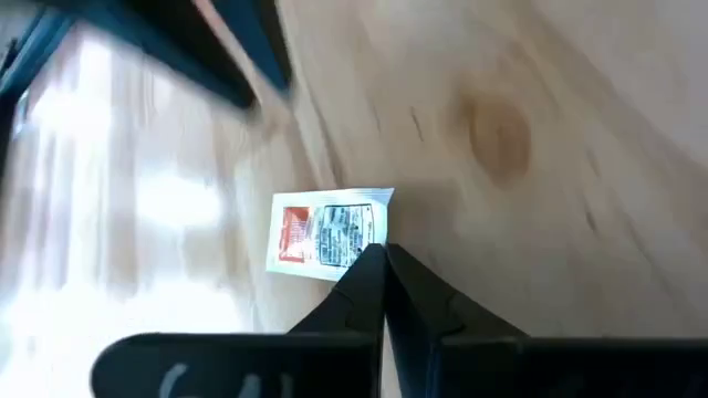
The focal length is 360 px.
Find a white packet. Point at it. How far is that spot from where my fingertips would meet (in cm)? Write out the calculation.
Where the fingertips would meet: pixel (389, 265), depth ≈ 11.0 cm
White packet: pixel (325, 221), depth ≈ 12.9 cm
Forward = object depth − fingertip depth = 12.9 − 11.0 = 1.9 cm
Right of the fingertips ≈ -2.1 cm
Down from the fingertips ≈ -1.2 cm
Distance = √(forward² + right² + down²) = √(1.9² + (-2.1)² + (-1.2)²) = 3.1 cm
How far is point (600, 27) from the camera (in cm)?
9.4
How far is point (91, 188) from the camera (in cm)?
26.3
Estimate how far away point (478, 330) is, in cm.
6.0
